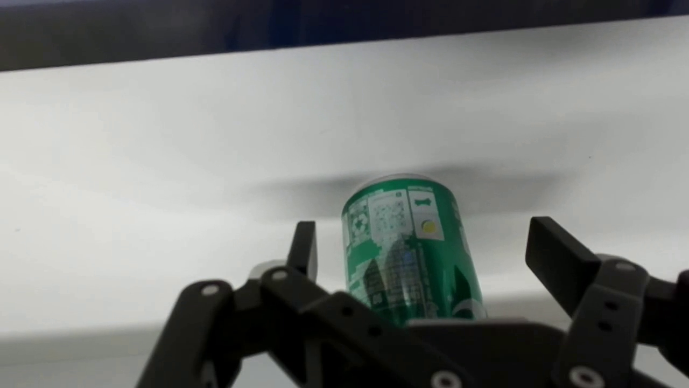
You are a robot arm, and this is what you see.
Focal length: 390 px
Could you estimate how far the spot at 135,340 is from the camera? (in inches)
Around 13.2 inches
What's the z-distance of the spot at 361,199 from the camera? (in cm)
Around 18.5 centimetres
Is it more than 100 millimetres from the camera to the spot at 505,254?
Yes
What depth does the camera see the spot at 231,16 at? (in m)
Around 0.123 metres
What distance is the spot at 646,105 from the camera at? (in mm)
Around 157 millimetres
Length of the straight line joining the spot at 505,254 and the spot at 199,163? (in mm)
Around 188 millimetres
